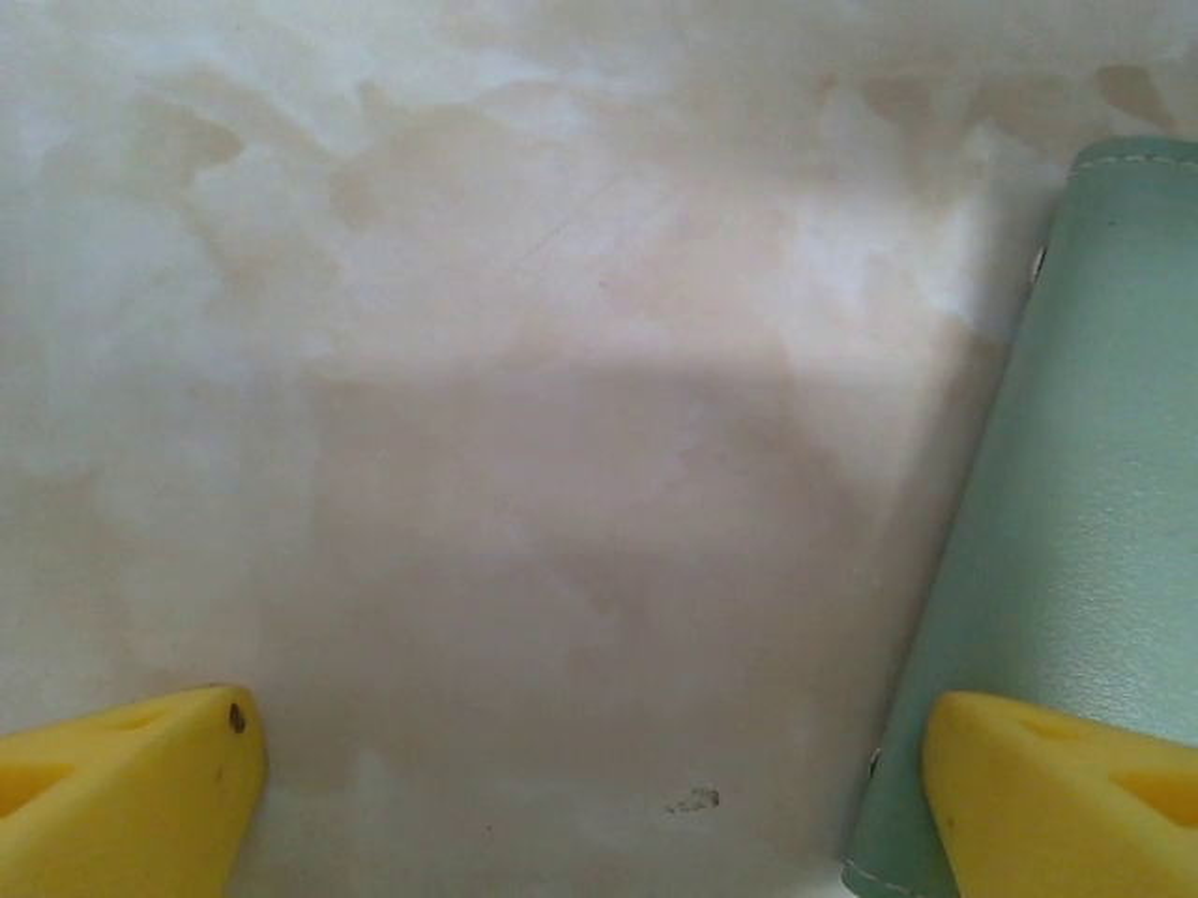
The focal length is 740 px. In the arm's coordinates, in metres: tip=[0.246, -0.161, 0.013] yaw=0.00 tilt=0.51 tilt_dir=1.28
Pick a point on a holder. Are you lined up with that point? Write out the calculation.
Holder: pixel (1105, 507)
Going straight down, the gripper lands at: (587, 712)
Error right in the picture ≈ 0.064 m
Error up in the picture ≈ 0.027 m
Picture right, in the arm's axes = (cos(yaw), sin(yaw)) = (cos(0.00), sin(0.00)) = (1.000, 0.000)
Picture up, in the arm's axes = (-sin(yaw), cos(yaw)) = (0.000, 1.000)
Move = error right · picture right + error up · picture up = 0.064 · (1.000, 0.000) + 0.027 · (0.000, 1.000) = (0.064, 0.027) m
Goal = tip + move = (0.246, -0.161) + (0.064, 0.027) = (0.310, -0.134) m
Length of the move = √(0.064² + 0.027²) = 0.069 m
Lined up (within 0.02 m)? 0.069 ≥ 0.02, so no
